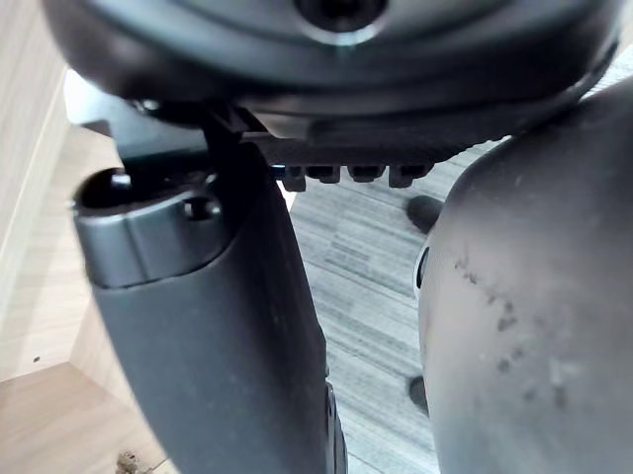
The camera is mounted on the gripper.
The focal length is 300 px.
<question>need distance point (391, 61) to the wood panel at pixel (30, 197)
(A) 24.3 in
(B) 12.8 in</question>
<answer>(B)</answer>
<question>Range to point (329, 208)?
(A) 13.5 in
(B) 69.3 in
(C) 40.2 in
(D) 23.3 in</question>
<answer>(D)</answer>
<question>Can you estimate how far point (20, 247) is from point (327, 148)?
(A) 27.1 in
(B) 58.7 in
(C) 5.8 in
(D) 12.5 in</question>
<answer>(D)</answer>
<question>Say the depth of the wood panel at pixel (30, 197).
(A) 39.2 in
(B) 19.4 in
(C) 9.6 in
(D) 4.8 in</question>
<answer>(C)</answer>
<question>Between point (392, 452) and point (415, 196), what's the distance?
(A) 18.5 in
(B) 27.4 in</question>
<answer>(A)</answer>
